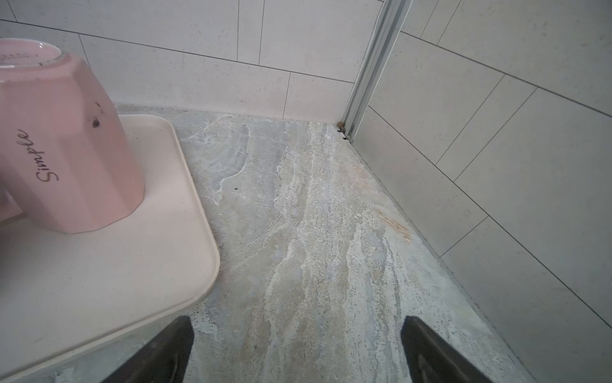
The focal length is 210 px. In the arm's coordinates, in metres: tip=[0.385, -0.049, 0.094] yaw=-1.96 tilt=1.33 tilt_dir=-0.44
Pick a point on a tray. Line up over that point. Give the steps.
Tray: at (86, 286)
Spot straight below the gripper: (272, 378)
Error right in the picture: about -0.146 m
Error up in the picture: about 0.042 m
Picture right, in the arm's axes = (cos(yaw), sin(yaw)) = (cos(-1.96), sin(-1.96)) = (-0.379, -0.925)
Picture up, in the arm's axes = (-sin(yaw), cos(yaw)) = (0.925, -0.379)
Move = error right * picture right + error up * picture up = -0.146 * (-0.379, -0.925) + 0.042 * (0.925, -0.379) = (0.094, 0.119) m
New position = tip + move = (0.385, -0.049) + (0.094, 0.119) = (0.479, 0.070) m
Length of the move = sqrt(0.094^2 + 0.119^2) = 0.152 m
Lined up already (within 0.02 m)? 0.152 >= 0.02, so no
